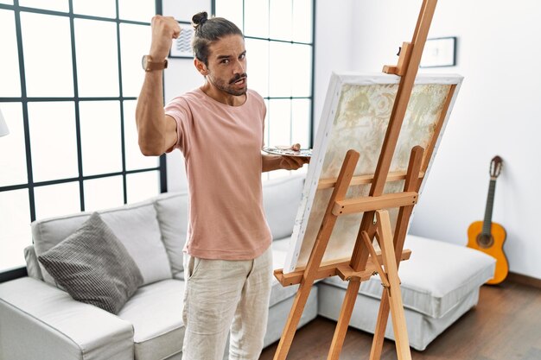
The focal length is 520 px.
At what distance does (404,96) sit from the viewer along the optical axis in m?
1.54

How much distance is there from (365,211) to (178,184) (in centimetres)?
188

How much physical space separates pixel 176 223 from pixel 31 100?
3.21ft

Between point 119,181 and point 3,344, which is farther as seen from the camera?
point 119,181

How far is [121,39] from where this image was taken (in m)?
2.92

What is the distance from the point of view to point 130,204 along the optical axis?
2857mm

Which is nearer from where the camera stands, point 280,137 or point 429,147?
point 429,147

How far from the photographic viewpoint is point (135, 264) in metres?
2.56

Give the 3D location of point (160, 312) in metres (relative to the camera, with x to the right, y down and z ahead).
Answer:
(-0.50, 0.59, 2.35)

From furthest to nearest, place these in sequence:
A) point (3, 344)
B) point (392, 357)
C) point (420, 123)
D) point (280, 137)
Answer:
point (280, 137)
point (392, 357)
point (3, 344)
point (420, 123)

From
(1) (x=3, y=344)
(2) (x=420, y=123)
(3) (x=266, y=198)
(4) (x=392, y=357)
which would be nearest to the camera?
(2) (x=420, y=123)

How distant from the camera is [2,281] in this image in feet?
8.22

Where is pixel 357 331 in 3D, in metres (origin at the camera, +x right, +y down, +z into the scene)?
(0.51, 0.89, 3.06)

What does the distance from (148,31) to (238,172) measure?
183 centimetres

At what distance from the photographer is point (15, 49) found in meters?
2.48

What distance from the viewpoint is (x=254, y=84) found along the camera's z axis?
3805 millimetres

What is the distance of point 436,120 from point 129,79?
1.88 m

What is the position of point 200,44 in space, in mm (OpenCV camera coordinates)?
(-207, -398, 1534)

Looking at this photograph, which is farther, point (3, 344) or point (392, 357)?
point (392, 357)

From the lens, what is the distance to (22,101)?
8.30 ft

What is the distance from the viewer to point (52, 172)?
2.70 metres

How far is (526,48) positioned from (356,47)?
4.73 feet

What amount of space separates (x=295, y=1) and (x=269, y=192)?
161 cm
